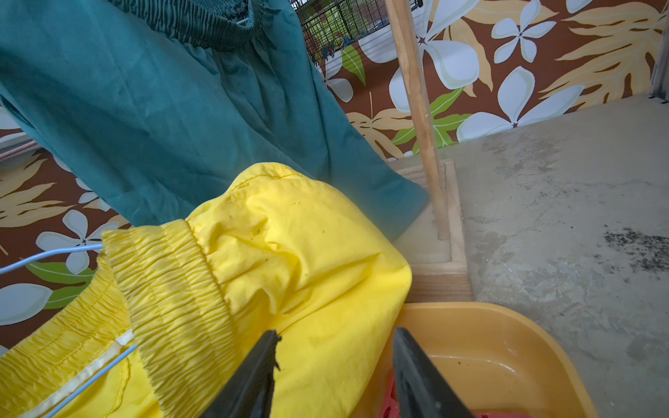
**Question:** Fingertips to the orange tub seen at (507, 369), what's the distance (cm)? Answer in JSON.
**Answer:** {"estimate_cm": 21.1}

